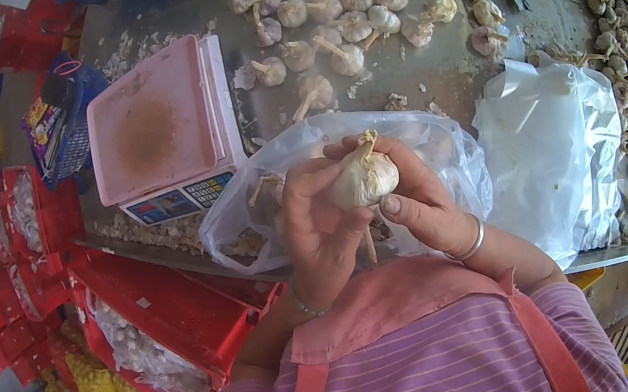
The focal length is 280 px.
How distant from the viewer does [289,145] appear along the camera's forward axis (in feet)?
1.165

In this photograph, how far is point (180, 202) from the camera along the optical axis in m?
0.501

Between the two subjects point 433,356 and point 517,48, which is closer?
point 433,356

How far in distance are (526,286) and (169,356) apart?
2.405 feet

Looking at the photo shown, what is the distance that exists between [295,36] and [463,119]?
34.0 cm

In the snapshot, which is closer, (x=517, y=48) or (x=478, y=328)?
(x=478, y=328)

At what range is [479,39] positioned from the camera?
355 millimetres

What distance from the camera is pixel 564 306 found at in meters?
0.173

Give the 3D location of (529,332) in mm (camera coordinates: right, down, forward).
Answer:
(178, 116, 158)

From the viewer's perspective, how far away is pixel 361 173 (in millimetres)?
198

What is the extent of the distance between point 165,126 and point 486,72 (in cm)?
57.1

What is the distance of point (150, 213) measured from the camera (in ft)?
1.740

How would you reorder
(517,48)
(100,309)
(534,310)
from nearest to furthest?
(534,310) < (517,48) < (100,309)

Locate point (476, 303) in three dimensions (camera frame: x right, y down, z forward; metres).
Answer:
(0.144, 0.097, 0.204)

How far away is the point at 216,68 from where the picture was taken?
0.418 meters

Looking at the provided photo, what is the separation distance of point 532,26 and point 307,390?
685 mm

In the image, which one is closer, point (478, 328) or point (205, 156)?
point (478, 328)

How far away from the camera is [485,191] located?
0.376 metres

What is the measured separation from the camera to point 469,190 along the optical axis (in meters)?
0.351

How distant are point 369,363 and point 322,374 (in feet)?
0.131

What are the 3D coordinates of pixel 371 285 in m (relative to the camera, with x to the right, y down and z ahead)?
(0.060, 0.096, 0.280)

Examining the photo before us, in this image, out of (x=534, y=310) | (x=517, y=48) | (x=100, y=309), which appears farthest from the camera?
(x=100, y=309)

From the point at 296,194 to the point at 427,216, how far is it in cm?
10.1
